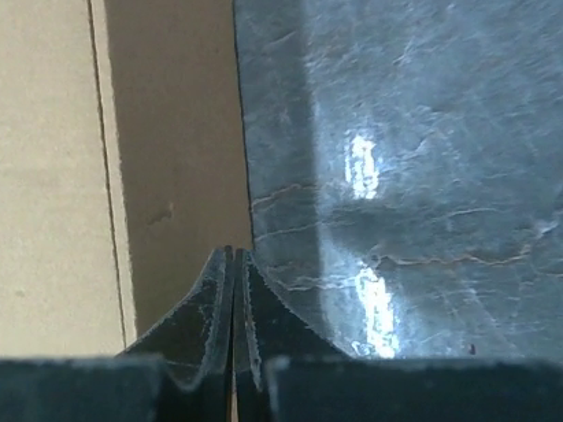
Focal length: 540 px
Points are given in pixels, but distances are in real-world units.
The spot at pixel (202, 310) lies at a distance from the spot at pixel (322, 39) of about 10.1 centimetres.
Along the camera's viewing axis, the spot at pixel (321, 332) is 18.2 centimetres out.
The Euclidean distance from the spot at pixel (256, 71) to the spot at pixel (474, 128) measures 7.2 centimetres.
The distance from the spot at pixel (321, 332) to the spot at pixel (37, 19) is 12.9 centimetres.
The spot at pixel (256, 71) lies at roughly 17.8 centimetres from the camera.
